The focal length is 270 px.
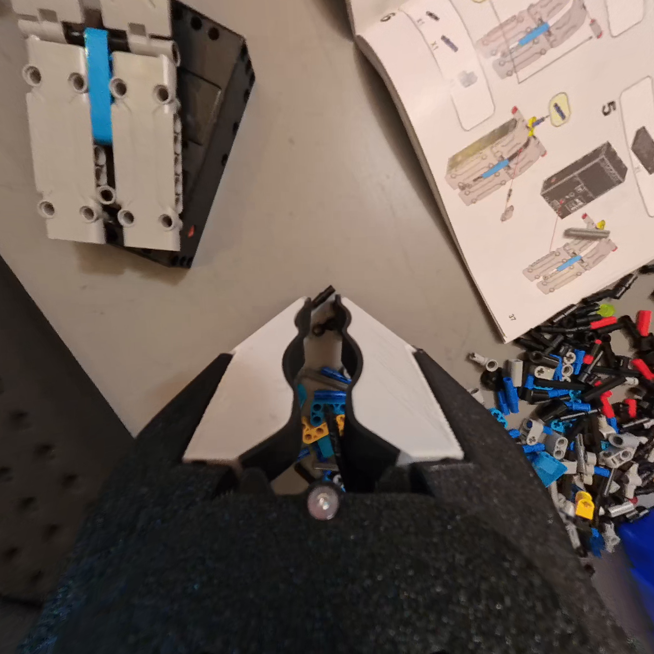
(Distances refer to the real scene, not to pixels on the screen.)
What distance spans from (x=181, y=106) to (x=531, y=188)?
0.18m

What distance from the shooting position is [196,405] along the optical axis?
0.08 metres

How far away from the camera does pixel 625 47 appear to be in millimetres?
136

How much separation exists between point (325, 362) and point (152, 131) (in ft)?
0.45

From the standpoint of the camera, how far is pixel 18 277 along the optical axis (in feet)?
0.50

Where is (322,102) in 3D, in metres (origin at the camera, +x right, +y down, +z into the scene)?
(-0.002, -0.118, 0.144)

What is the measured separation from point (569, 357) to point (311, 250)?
0.572ft

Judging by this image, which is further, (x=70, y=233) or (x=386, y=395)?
(x=70, y=233)

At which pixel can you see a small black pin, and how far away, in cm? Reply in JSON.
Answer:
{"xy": [327, 292], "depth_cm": 15.7}

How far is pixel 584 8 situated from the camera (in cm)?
12.9

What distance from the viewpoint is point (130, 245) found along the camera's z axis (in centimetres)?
12.2

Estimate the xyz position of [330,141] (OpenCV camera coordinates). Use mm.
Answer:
(2, -100, 147)

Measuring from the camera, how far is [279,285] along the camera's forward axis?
16.0 cm

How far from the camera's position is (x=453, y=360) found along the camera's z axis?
173mm

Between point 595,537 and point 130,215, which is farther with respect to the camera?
point 595,537

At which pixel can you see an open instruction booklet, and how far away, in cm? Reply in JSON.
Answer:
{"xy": [530, 141], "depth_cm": 14.4}

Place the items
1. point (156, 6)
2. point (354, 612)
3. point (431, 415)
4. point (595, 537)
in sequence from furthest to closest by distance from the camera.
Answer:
point (595, 537) → point (156, 6) → point (431, 415) → point (354, 612)

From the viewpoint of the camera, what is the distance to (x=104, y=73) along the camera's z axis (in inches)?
4.23

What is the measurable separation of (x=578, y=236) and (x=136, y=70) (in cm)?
23.0
